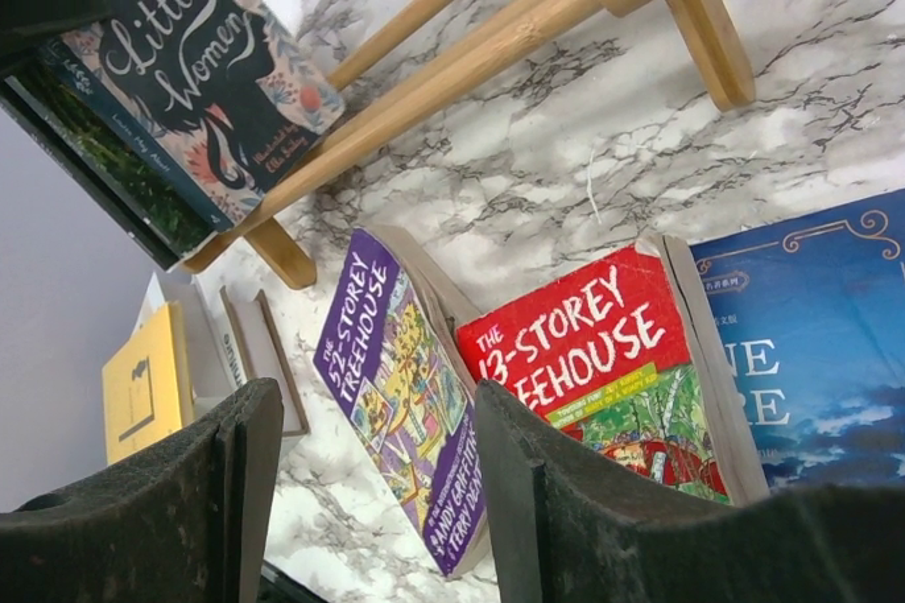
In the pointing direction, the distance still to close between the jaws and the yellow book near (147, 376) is 9 in.
